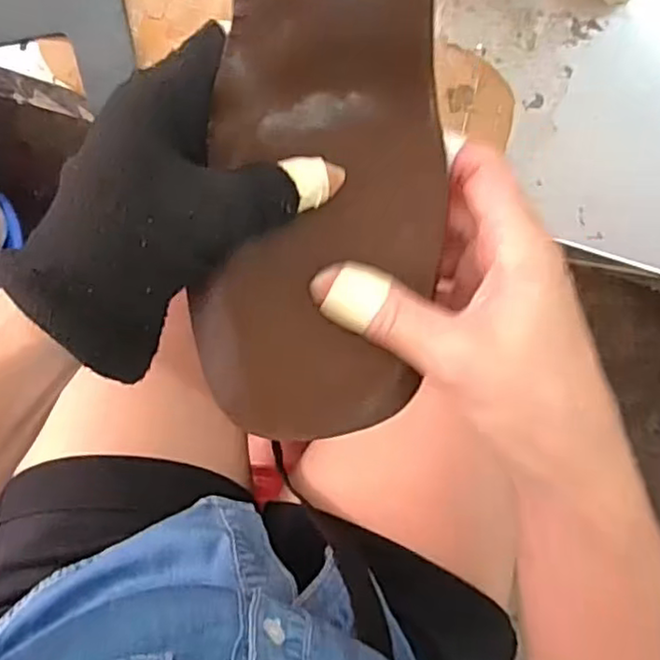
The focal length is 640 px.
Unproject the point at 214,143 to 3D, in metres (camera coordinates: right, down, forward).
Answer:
(-0.043, -0.068, 0.218)

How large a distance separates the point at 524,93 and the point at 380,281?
0.18 metres

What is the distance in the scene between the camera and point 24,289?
0.19m

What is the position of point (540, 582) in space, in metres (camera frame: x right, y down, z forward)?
(0.079, 0.096, 0.277)

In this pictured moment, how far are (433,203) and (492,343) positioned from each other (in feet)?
0.19

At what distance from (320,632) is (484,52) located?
0.997 ft

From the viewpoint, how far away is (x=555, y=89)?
0.35m

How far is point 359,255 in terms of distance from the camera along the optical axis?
0.24m

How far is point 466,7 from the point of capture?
0.34m

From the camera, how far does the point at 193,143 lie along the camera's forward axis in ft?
0.68

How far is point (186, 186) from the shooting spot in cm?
19.8

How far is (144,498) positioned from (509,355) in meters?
0.28

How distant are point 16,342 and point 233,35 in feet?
0.41

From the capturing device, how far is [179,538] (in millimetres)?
398

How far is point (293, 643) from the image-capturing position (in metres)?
0.29

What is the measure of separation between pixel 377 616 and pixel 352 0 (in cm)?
32.4

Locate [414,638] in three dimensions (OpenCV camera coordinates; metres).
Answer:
(0.046, 0.182, 0.421)

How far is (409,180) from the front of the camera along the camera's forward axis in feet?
0.78
